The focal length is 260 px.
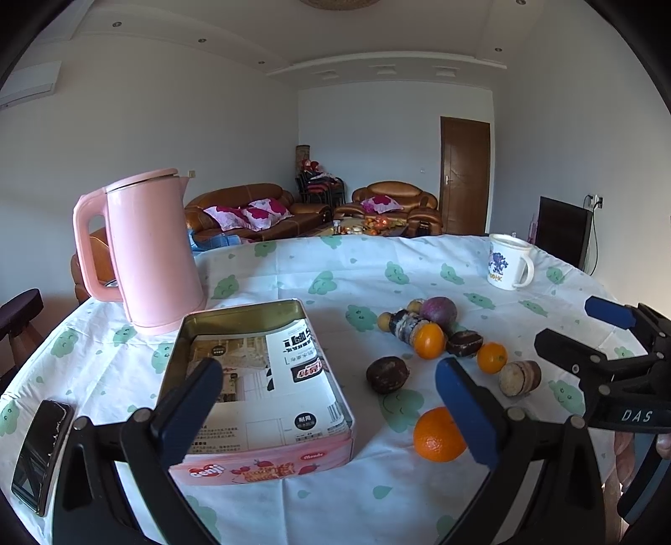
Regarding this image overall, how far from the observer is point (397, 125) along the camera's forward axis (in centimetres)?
360.2

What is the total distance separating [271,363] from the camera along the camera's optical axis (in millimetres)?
271

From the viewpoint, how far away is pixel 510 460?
0.142ft

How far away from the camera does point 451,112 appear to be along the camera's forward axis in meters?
3.19

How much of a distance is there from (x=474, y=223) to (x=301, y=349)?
4.48 m

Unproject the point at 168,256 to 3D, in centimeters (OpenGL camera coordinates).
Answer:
(-22.2, 4.2, -30.4)

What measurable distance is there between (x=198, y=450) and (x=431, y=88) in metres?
4.94

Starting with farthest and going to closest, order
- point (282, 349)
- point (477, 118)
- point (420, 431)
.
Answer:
point (477, 118)
point (282, 349)
point (420, 431)

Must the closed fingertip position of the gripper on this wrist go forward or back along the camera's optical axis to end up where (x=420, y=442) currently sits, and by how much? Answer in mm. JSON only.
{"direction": "forward", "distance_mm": 24}

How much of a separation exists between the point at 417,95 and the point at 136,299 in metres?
4.76

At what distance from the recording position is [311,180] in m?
4.01

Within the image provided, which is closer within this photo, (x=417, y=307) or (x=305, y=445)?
(x=305, y=445)

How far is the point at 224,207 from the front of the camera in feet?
7.95

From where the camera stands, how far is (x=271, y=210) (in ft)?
9.65

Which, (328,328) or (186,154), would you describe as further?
(186,154)

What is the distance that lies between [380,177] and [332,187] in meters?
0.86

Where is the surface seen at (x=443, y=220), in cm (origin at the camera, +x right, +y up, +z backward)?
(197.7, 113.0, -397.0)

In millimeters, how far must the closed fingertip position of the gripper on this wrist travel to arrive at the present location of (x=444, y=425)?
109

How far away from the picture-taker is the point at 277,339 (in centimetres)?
30.9

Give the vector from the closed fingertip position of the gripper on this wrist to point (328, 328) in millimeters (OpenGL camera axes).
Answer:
(1, -20, -204)

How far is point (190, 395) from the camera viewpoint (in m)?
0.08

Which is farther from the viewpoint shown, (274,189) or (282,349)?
(274,189)

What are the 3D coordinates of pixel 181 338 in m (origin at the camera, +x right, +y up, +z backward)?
(-0.163, -0.058, -0.248)

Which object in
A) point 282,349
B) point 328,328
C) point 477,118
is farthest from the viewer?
point 477,118

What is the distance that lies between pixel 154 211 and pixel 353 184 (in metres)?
4.40

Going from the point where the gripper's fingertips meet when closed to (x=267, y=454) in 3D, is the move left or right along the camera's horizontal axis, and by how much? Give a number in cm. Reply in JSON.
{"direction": "left", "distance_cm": 3.7}

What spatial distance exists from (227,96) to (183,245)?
351.3cm
